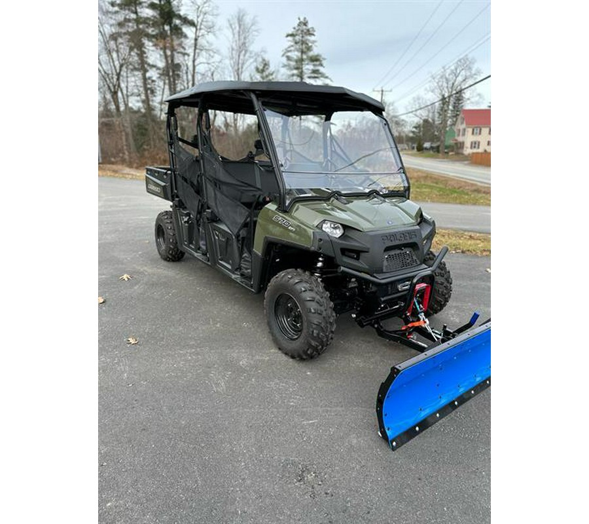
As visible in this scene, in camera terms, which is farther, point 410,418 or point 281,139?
point 281,139

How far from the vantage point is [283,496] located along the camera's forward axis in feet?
6.77

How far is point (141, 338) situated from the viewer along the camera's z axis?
3.73m

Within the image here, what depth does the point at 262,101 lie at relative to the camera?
11.8ft

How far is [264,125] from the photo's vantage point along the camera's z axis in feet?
11.5

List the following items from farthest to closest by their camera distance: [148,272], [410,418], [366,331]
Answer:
[148,272]
[366,331]
[410,418]

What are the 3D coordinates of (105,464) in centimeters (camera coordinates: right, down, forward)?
(-107, 114, 226)

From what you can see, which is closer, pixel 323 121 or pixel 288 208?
pixel 288 208

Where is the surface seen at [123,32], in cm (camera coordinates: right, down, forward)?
(-1008, -1351, 2348)

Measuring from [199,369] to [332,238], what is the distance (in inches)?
59.3

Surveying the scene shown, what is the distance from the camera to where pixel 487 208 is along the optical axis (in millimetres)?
14562

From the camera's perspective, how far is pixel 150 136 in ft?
89.0

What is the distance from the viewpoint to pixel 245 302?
4.66 meters

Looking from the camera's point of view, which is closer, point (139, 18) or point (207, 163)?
point (207, 163)

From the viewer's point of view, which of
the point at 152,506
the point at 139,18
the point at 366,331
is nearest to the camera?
the point at 152,506

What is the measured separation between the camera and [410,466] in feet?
7.50

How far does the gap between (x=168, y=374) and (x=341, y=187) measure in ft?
7.39

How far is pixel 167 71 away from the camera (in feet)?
83.0

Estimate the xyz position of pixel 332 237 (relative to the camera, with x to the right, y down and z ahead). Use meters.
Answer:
(0.30, -0.19, 3.10)

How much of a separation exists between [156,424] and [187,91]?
3.46 m

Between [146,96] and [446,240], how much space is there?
2442 cm

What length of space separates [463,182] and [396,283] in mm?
21904

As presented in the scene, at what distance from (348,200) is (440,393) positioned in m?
1.78
